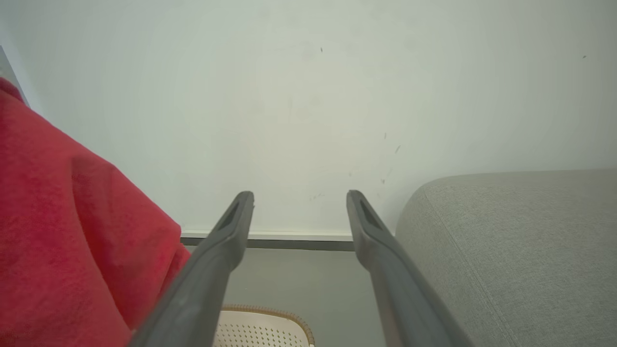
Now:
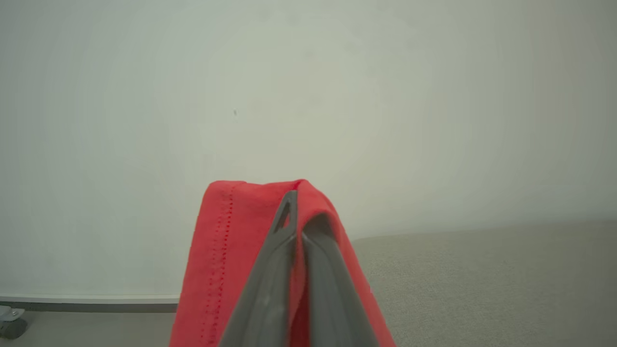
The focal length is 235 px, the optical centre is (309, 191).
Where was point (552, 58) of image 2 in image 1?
out of view
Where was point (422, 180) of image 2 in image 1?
[515, 116]
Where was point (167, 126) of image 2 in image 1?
[255, 72]
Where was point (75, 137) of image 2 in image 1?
[173, 89]
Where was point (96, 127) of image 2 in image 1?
[191, 79]
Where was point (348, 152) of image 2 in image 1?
[434, 87]
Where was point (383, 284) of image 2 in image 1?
[484, 205]
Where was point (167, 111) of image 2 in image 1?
[255, 57]
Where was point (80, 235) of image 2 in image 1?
[179, 181]
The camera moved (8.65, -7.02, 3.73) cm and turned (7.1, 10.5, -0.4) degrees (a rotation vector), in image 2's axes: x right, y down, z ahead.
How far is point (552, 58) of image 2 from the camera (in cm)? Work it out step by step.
Match in image 1: out of view, so can't triangulate
Depth by eye ≈ 44.5 cm
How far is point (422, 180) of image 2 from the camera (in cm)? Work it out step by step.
Match in image 1: (515, 116)
Lens distortion: too large to triangulate
Depth by eye ≈ 55.5 cm
